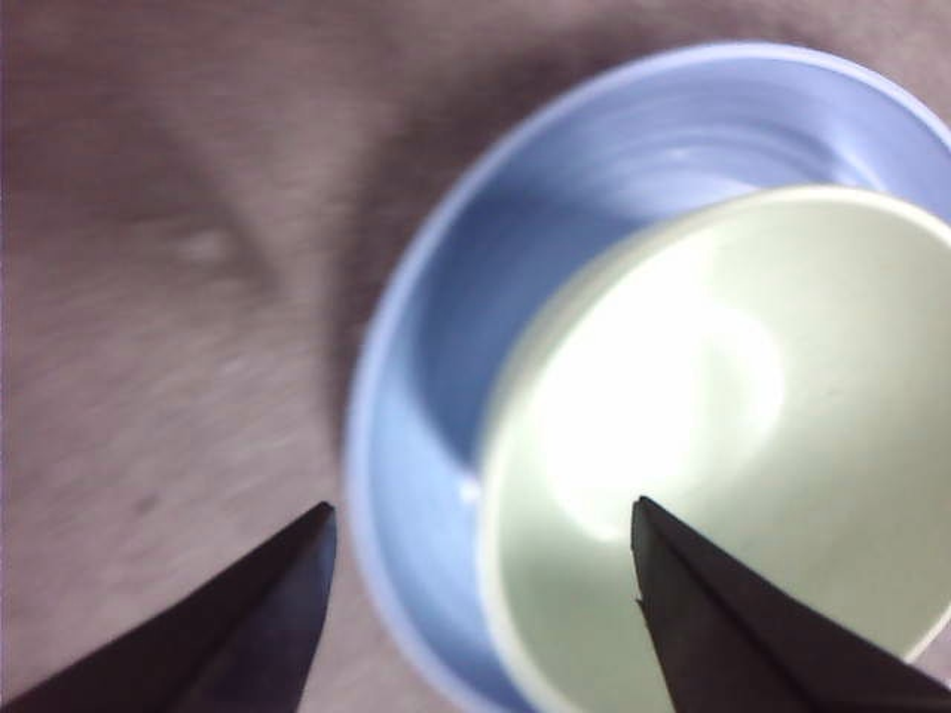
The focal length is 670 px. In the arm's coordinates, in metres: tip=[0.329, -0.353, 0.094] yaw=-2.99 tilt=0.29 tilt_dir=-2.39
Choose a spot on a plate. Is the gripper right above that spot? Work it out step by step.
Plate: pixel (448, 372)
Spot straight below the gripper: (481, 502)
Error right in the picture ≈ 0.003 m
Error up in the picture ≈ 0.015 m
Picture right, in the arm's axes = (cos(yaw), sin(yaw)) = (cos(-2.99), sin(-2.99)) = (-0.989, -0.151)
Picture up, in the arm's axes = (-sin(yaw), cos(yaw)) = (0.151, -0.989)
Move = error right × picture right + error up × picture up = 0.003 × (-0.989, -0.151) + 0.015 × (0.151, -0.989) = (-0.001, -0.015) m
Goal = tip + move = (0.329, -0.353) + (-0.001, -0.015) = (0.328, -0.368) m
Distance to move = √((-0.001)² + (-0.015)²) = 0.015 m
Lined up (within 0.02 m)? 0.015 < 0.02, so yes
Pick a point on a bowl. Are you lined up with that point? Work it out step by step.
Bowl: pixel (728, 447)
Spot straight below the gripper: (481, 502)
Error right in the picture ≈ 0.092 m
Error up in the picture ≈ -0.015 m (measured in the arm's xy plane; from this camera angle, the point appears above the landing spot)
Picture right, in the arm's axes = (cos(yaw), sin(yaw)) = (cos(-2.99), sin(-2.99)) = (-0.989, -0.151)
Picture up, in the arm's axes = (-sin(yaw), cos(yaw)) = (0.151, -0.989)
Move = error right × picture right + error up × picture up = 0.092 × (-0.989, -0.151) + (-0.015) × (0.151, -0.989) = (-0.093, 0.001) m
Goal = tip + move = (0.329, -0.353) + (-0.093, 0.001) = (0.236, -0.352) m
Distance to move = √((-0.093)² + 0.001²) = 0.093 m
Lined up (within 0.02 m)? 0.093 ≥ 0.02, so no
